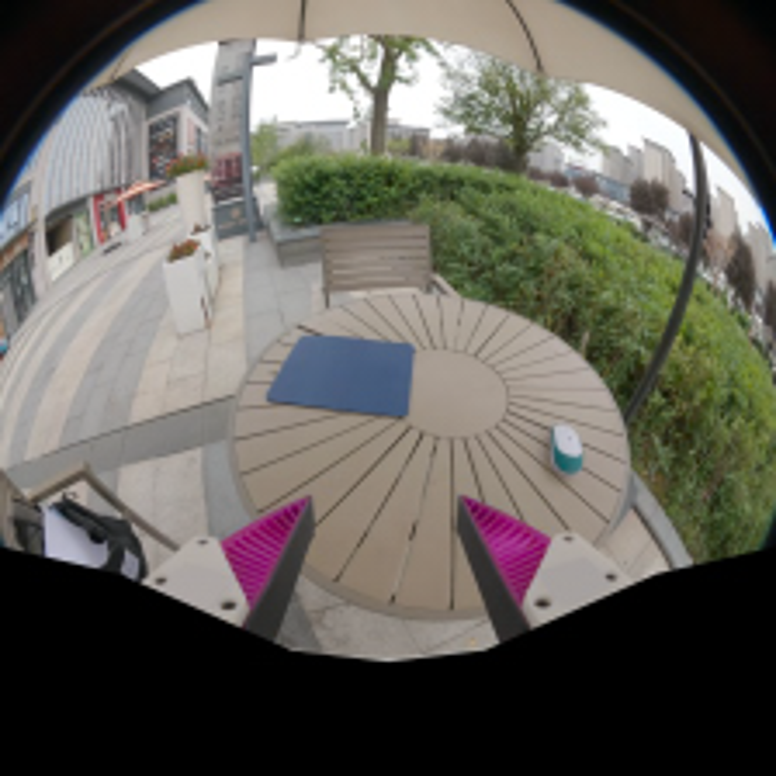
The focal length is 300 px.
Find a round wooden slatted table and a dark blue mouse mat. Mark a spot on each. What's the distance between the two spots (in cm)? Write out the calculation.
Round wooden slatted table: at (434, 452), depth ≈ 46.4 cm
Dark blue mouse mat: at (344, 375), depth ≈ 57.2 cm
Offset in the image plane ≈ 19.8 cm
Depth offset = 57.2 − 46.4 = 10.8 cm
Distance = √(offset in the image plane² + depth offset²) = √(19.8² + 10.8²) = 22.6 cm
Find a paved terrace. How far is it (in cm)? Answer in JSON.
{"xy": [140, 348], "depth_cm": 184.8}
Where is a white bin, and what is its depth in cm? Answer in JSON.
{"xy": [188, 282], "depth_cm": 179.8}
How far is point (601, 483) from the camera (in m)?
0.398
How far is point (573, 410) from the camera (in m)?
0.525
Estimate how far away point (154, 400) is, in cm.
146.5
